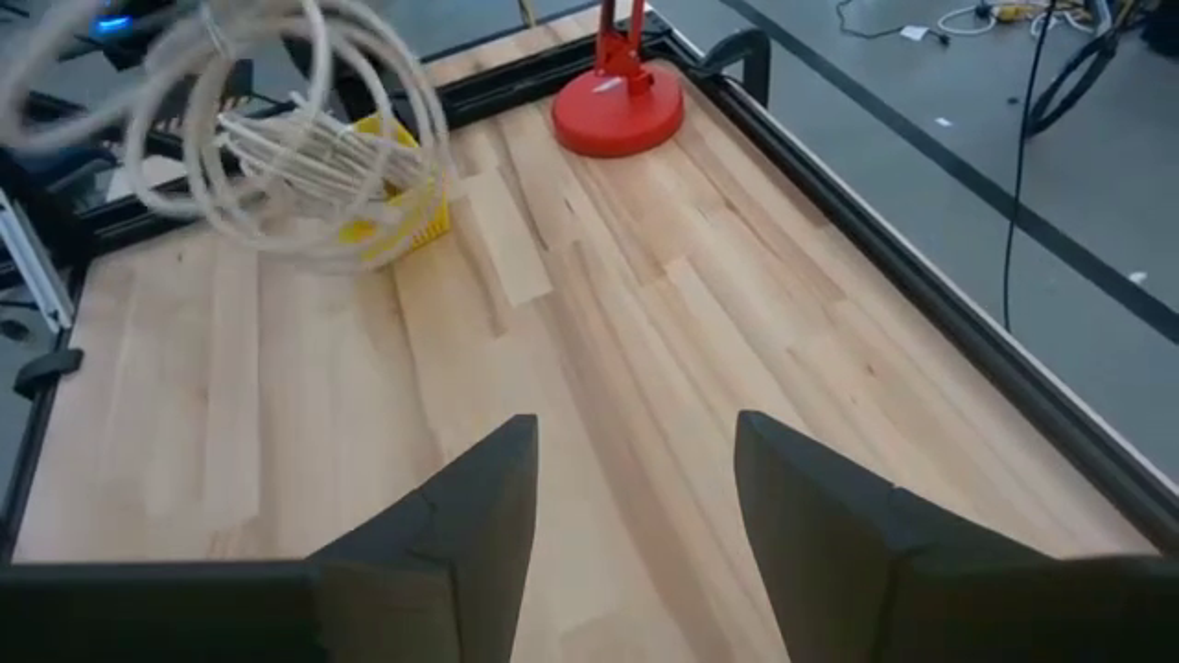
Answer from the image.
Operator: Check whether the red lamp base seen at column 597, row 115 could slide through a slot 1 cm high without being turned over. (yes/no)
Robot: no
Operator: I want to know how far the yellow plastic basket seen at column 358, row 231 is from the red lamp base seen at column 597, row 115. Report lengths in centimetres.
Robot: approx. 28.1 cm
